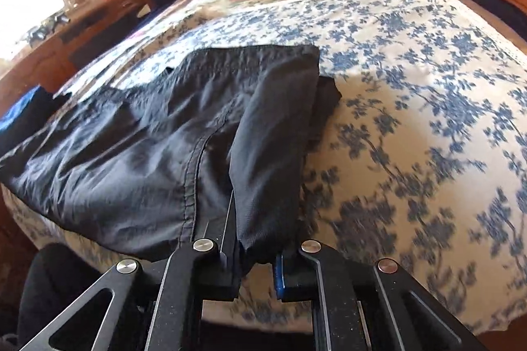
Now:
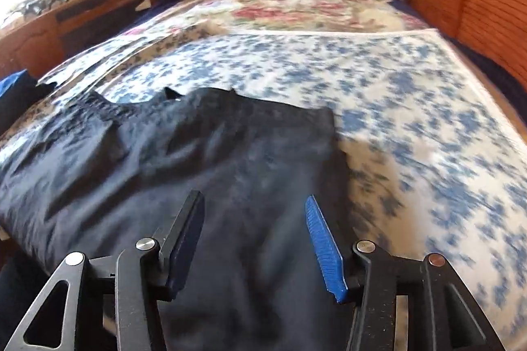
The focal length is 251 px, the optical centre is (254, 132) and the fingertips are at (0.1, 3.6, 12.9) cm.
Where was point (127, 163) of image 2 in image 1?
[138, 128]
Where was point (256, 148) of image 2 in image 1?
[243, 86]
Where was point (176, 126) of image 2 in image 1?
[173, 88]
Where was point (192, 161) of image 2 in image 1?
[189, 111]
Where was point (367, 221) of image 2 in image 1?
[362, 139]
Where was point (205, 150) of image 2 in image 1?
[200, 100]
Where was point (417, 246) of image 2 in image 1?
[418, 156]
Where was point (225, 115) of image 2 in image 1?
[214, 68]
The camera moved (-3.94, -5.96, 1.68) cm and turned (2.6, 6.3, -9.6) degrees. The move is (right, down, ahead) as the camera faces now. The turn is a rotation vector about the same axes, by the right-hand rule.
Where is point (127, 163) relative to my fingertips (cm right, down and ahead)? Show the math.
Match in image 1: (138, 128)
Lens distortion: too large to triangulate
Estimated depth ≈ 28.9 cm
Right of the camera ≈ -16.2 cm
Down from the camera ≈ 3.9 cm
From the fingertips = (right, down, depth) - fingertips = (-16.2, 3.9, 28.9) - (0.1, 3.6, 12.9) = (-16.3, 0.3, 16.0) cm
Between the fingers? no
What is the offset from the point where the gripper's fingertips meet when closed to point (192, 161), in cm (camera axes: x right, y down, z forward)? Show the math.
Match in image 1: (189, 111)
Lens distortion: small
Without the rotation = (189, 111) rotated by (-2.6, -6.3, 9.6) degrees = (163, 109)
Disparity in y = 109 - 161 = -52 px
Pixels from centre = 109 - 132 = -23 px
Depth = (focal length · move down - pixels from centre · move ahead) / disparity = (251 · (-5.96) - (-23) · 1.68) / (-52) = (-1495.96 - (-38.64)) / (-52) = -1457.32 / (-52) = 28.0 cm
Right of the camera ≈ -7.1 cm
Down from the camera ≈ 3.4 cm
From the fingertips = (right, down, depth) - fingertips = (-7.1, 3.4, 28.0) - (0.1, 3.6, 12.9) = (-7.2, -0.2, 15.1) cm
Between the fingers? no
